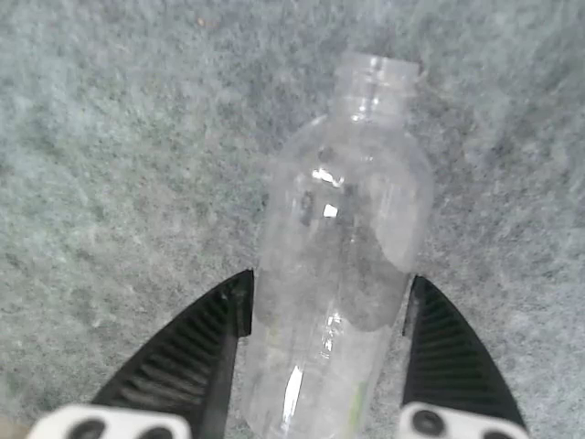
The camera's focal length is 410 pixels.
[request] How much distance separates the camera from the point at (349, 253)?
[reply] 0.123 metres
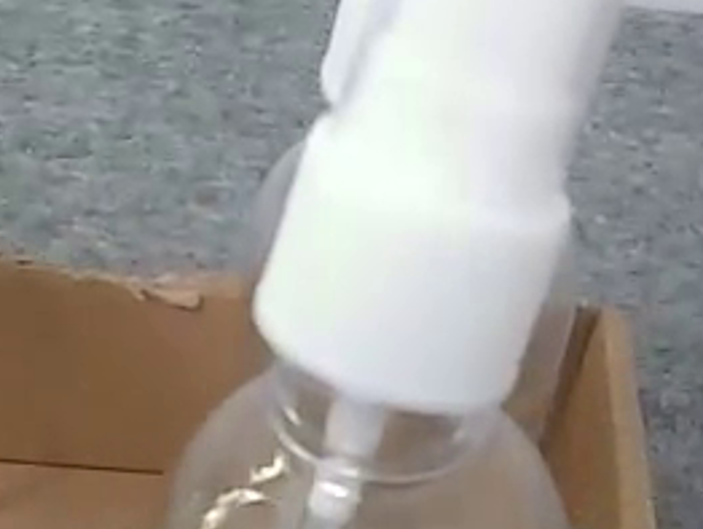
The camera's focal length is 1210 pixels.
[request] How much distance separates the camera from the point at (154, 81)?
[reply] 0.409 metres
